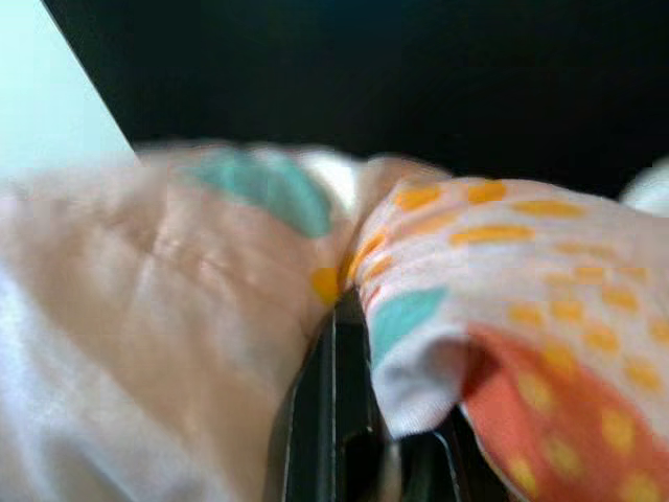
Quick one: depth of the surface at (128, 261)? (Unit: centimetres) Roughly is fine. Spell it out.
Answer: Nine centimetres
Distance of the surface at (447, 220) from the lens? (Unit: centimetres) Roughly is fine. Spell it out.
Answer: Ten centimetres
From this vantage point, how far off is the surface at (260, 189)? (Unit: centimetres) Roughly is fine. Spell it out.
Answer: Twelve centimetres
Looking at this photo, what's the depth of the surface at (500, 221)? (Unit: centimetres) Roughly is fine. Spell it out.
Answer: Ten centimetres
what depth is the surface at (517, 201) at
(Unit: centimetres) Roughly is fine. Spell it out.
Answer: Eleven centimetres
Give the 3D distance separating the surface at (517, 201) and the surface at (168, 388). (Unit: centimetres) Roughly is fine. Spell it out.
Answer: Nine centimetres
